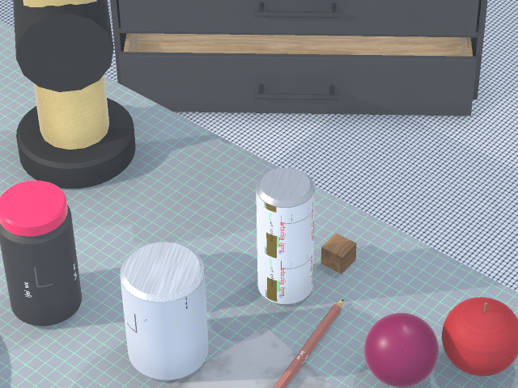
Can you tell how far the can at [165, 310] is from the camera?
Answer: Close to 4.4 ft.
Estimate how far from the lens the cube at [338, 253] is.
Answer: The camera is 4.9 ft from the cube at [338, 253].
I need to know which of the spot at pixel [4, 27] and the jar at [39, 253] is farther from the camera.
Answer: The spot at pixel [4, 27] is the farther one.
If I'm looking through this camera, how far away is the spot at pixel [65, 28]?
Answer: 4.8 ft, roughly.
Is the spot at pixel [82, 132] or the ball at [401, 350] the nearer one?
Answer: Should be the ball at [401, 350].
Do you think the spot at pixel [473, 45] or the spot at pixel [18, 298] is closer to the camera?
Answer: That's the spot at pixel [18, 298].
